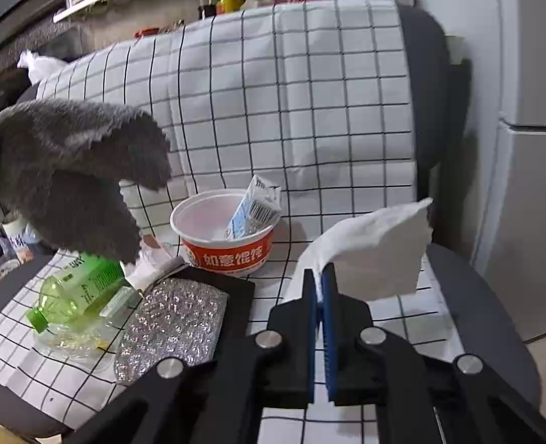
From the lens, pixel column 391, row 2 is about 0.346 meters away.
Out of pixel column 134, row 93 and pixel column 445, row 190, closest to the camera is pixel column 134, row 93.
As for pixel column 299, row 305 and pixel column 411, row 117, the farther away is pixel column 411, row 117.
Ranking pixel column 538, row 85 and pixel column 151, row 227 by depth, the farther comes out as pixel column 151, row 227.
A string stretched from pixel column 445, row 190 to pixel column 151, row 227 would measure 0.555 meters.
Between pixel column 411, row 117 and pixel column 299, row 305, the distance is 0.366 meters.
